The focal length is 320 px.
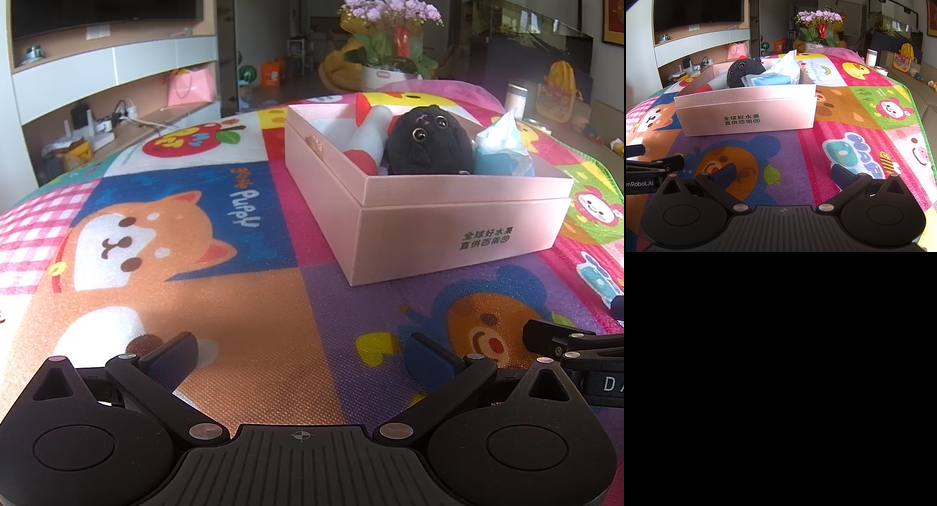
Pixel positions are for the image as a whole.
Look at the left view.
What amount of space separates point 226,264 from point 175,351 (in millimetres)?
95

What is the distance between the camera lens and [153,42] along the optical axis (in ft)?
4.17

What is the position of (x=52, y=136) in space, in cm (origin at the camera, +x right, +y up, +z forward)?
(-117.1, 54.6, 104.7)

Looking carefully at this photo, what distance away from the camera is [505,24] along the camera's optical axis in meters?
1.66

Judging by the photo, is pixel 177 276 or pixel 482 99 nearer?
pixel 177 276

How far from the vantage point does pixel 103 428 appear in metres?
0.05

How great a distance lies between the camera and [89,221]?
0.789 feet

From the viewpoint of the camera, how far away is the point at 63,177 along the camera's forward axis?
332 mm

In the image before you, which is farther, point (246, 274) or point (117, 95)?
point (117, 95)

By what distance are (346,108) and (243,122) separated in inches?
7.72

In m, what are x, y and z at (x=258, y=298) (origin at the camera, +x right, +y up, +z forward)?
(-0.030, -0.026, 0.178)

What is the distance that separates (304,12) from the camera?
15.501 ft

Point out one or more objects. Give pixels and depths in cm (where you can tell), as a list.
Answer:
- pink bag (189,87): 188.4 cm
- blue tissue pack (501,150): 21.9 cm
- red cap (364,162)
- mat (197,286): 18.5 cm
- black plush toy (427,143): 21.5 cm
- pink box (451,221): 17.4 cm

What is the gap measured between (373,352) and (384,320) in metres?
0.02

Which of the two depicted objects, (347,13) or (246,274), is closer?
(246,274)

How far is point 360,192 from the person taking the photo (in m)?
0.15

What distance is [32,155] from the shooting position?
3.004 ft

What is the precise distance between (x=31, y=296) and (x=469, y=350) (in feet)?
0.93
